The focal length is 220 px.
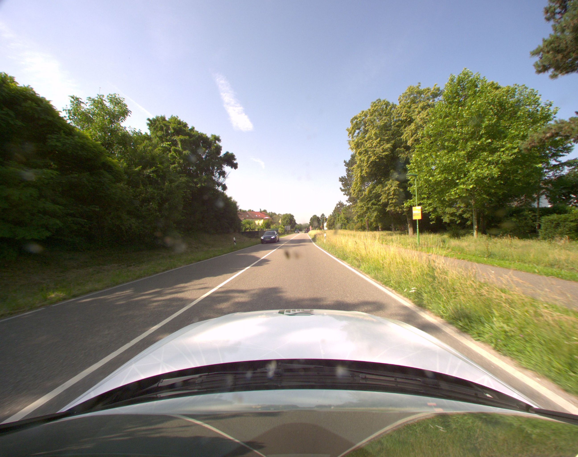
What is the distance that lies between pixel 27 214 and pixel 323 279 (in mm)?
10418

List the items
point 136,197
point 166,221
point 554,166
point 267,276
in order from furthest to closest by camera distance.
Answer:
point 554,166 > point 166,221 > point 136,197 > point 267,276

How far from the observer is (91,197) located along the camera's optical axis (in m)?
12.8

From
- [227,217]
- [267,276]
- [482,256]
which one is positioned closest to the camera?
[267,276]

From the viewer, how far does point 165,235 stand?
48.4ft

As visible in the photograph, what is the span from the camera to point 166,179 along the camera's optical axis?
14.6 meters

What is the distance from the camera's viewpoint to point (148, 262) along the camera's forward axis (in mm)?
11371

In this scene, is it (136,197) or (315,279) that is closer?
(315,279)

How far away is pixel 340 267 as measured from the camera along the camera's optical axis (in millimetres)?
8331

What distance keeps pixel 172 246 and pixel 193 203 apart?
836 cm

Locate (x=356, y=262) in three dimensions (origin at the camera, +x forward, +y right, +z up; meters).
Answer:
(8.45, 2.46, -1.38)

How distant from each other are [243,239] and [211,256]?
1865 centimetres

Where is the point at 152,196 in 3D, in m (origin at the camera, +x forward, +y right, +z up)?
(13.57, -8.82, 1.88)

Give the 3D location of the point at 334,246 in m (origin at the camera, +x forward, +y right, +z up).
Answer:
(14.20, 2.73, -1.23)

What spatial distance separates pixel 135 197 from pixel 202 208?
26.4 feet

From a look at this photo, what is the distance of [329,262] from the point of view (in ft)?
31.4

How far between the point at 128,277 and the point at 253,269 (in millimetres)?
4558

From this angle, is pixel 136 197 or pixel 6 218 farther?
pixel 136 197

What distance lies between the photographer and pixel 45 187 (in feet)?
26.2

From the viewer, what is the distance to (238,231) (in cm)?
3729

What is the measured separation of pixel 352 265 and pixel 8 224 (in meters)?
12.1

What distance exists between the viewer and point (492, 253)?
9.48m

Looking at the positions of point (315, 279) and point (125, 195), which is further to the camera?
point (125, 195)
